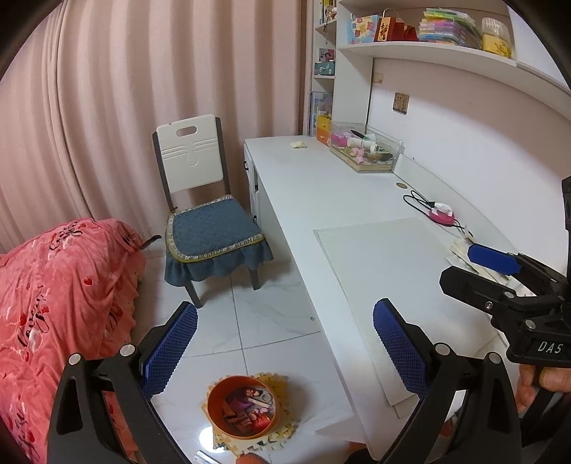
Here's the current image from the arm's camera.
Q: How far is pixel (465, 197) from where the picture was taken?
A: 487 millimetres.
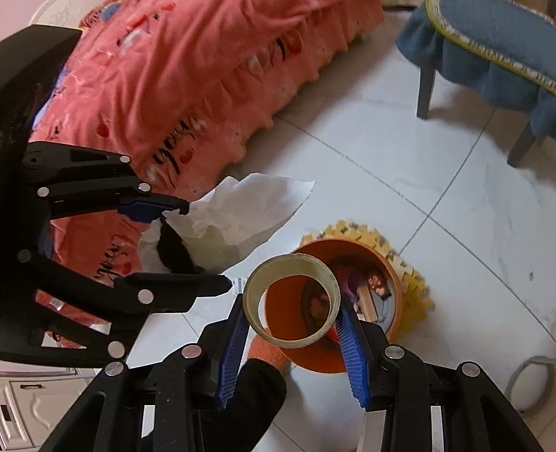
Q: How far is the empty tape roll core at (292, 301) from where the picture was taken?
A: 512 millimetres.
